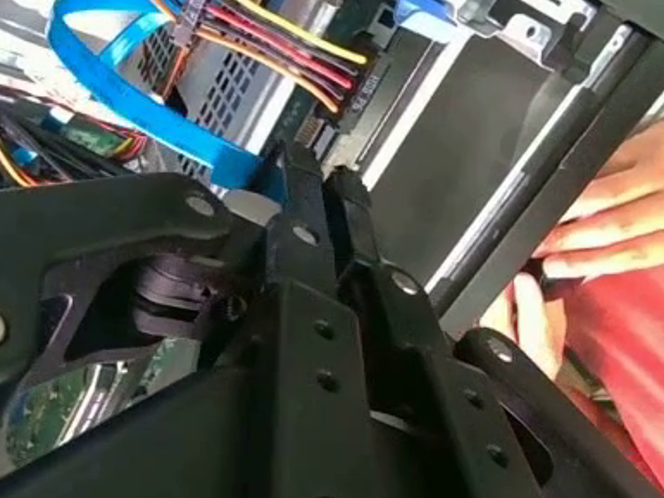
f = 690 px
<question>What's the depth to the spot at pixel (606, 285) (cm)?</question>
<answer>73.8 cm.</answer>
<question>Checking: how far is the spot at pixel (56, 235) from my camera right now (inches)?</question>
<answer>Approximately 3.4 in.</answer>
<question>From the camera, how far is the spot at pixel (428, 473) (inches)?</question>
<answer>Around 3.4 in.</answer>
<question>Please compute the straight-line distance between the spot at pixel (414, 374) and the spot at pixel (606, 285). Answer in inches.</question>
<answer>Straight line: 27.2 in.</answer>
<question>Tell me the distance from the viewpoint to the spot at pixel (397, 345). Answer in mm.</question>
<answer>Estimated at 108 mm.</answer>
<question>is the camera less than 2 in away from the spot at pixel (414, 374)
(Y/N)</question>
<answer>N.</answer>
